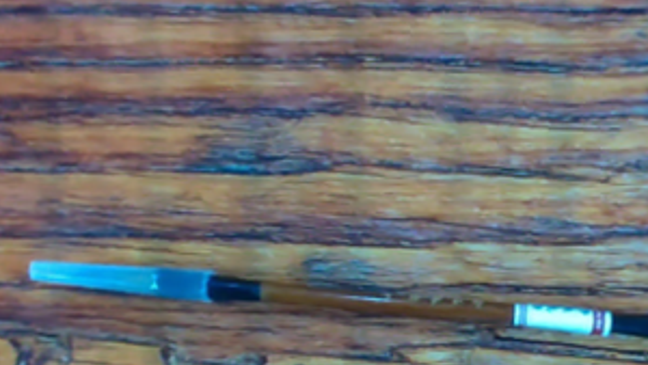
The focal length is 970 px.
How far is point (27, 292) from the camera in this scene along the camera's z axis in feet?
1.289

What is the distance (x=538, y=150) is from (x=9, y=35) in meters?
0.215

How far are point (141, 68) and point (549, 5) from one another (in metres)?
0.162

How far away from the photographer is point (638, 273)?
1.197ft

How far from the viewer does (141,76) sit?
39.7 centimetres

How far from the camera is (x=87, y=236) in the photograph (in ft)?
1.287

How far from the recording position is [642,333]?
14.00 inches

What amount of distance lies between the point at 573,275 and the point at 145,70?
186 millimetres

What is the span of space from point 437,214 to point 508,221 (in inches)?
1.09

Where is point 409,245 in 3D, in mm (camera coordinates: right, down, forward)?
(33, 24, 376)

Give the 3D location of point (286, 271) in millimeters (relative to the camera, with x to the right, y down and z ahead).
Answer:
(-15, 35, 381)

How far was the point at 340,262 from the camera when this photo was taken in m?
0.379

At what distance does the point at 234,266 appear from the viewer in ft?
1.260

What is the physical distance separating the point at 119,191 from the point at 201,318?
2.37 inches

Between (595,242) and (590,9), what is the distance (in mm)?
90

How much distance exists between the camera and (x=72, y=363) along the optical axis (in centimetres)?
38.8

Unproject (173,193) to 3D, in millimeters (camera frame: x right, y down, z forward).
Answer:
(-59, 4, 390)

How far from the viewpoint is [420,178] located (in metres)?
0.379
